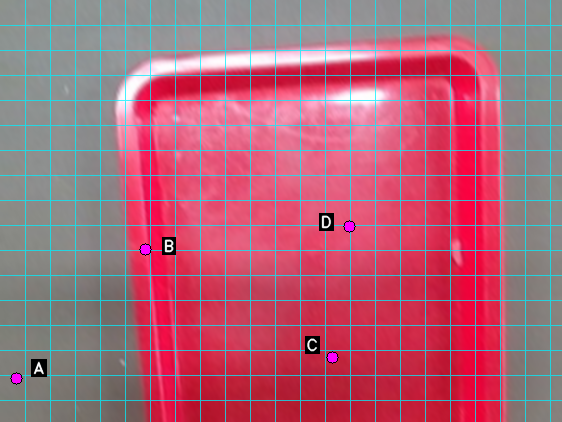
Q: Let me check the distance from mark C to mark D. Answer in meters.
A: About 0.101 m apart.
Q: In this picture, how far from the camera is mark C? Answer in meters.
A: The depth is 0.565 m.
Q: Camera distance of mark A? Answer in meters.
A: The camera is 0.551 m from mark A.
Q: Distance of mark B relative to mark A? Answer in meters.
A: Estimated: 0.151 m.
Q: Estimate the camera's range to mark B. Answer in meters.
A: 0.517 m, roughly.
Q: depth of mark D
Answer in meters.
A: The camera is 0.556 m from mark D.
